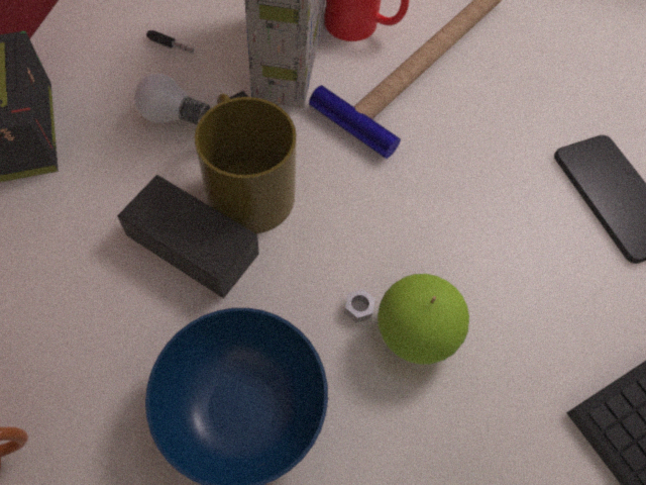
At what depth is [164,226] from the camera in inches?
21.71

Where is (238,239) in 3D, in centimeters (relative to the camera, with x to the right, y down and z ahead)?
(-7.9, -0.2, 54.9)

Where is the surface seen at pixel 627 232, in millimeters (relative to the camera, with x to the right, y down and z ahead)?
(309, -10, 615)

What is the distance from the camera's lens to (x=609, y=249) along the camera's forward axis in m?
0.615

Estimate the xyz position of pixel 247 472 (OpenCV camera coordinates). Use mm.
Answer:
(-60, 183, 471)

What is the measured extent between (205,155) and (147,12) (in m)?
0.289

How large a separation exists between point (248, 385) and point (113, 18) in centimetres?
50.0

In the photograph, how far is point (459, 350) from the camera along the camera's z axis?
554 mm

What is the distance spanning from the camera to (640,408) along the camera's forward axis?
0.520m

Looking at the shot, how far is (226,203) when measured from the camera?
554mm

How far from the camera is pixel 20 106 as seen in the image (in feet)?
1.844

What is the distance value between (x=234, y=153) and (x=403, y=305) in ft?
0.813

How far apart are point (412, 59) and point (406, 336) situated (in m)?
0.354

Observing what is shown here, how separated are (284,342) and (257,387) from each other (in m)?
0.048

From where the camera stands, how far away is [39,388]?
0.513m

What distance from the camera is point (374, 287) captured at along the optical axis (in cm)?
57.9

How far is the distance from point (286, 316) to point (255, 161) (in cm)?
18.0

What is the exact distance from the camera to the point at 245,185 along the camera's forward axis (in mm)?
521
